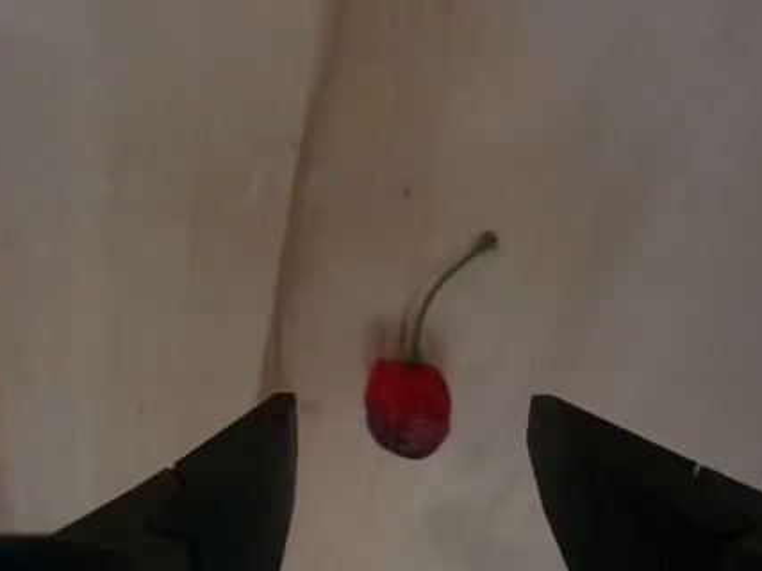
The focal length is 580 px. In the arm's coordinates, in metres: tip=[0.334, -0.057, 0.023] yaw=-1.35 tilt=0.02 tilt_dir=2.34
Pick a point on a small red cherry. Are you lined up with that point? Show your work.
Small red cherry: at (405, 391)
Spot straight below the gripper: (406, 366)
Error right in the picture ≈ 0.000 m
Error up in the picture ≈ -0.004 m
Picture right, in the arm's axes = (cos(yaw), sin(yaw)) = (cos(-1.35), sin(-1.35)) = (0.219, -0.976)
Picture up, in the arm's axes = (-sin(yaw), cos(yaw)) = (0.976, 0.219)
Move = error right × picture right + error up × picture up = 0.000 × (0.219, -0.976) + (-0.004) × (0.976, 0.219) = (-0.004, -0.001) m
Target = tip + move = (0.334, -0.057) + (-0.004, -0.001) = (0.330, -0.058) m
Distance to move = √((-0.004)² + (-0.001)²) = 0.004 m
Lined up (within 0.02 m)? 0.004 < 0.02, so yes
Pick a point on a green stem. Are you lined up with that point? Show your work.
Green stem: at (486, 241)
Spot straight below the gripper: (406, 366)
Error right in the picture ≈ 0.018 m
Error up in the picture ≈ 0.029 m
Picture right, in the arm's axes = (cos(yaw), sin(yaw)) = (cos(-1.35), sin(-1.35)) = (0.219, -0.976)
Picture up, in the arm's axes = (-sin(yaw), cos(yaw)) = (0.976, 0.219)
Move = error right × picture right + error up × picture up = 0.018 × (0.219, -0.976) + 0.029 × (0.976, 0.219) = (0.032, -0.011) m
Target = tip + move = (0.334, -0.057) + (0.032, -0.011) = (0.366, -0.068) m
Distance to move = √(0.032² + (-0.011)²) = 0.034 m
Lined up (within 0.02 m)? 0.034 ≥ 0.02, so no
